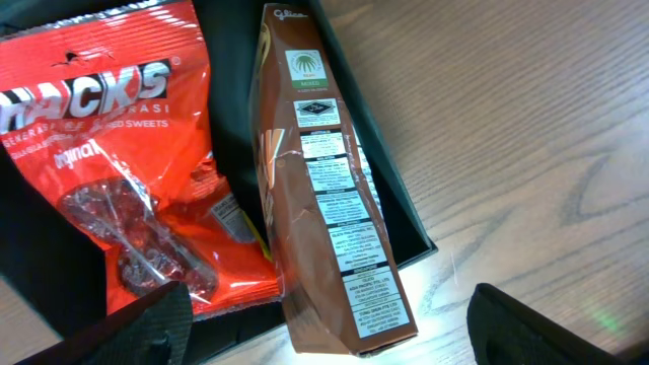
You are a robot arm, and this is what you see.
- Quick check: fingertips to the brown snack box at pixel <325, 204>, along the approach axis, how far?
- 36 mm
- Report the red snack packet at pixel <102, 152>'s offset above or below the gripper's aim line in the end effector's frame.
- 21 mm up
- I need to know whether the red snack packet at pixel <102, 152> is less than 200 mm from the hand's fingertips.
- yes
